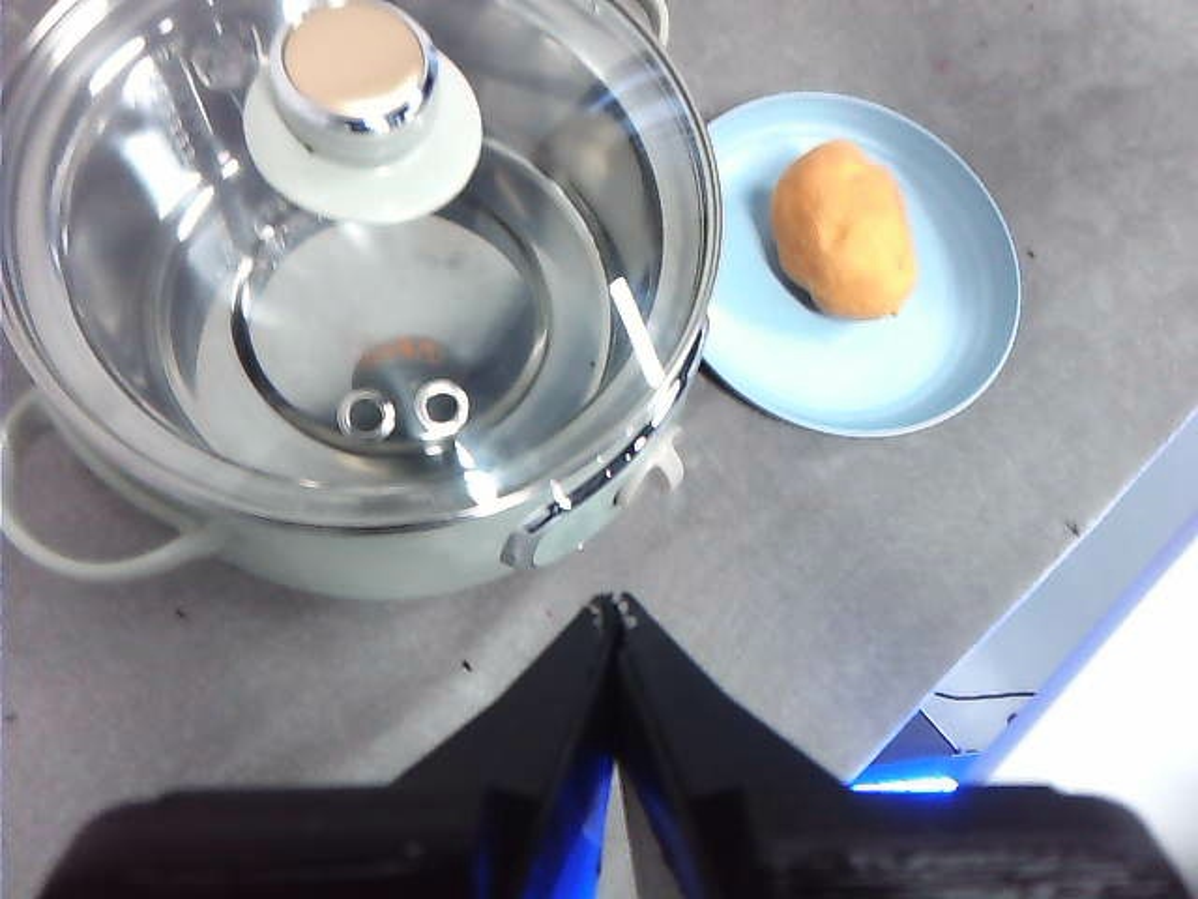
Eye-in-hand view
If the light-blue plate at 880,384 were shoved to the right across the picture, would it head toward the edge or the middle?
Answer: the edge
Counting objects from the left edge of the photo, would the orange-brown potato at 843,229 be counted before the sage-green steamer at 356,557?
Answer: no
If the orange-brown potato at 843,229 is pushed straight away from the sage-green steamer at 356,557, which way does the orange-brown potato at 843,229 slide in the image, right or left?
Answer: right
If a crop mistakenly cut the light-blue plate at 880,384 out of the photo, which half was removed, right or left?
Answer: right
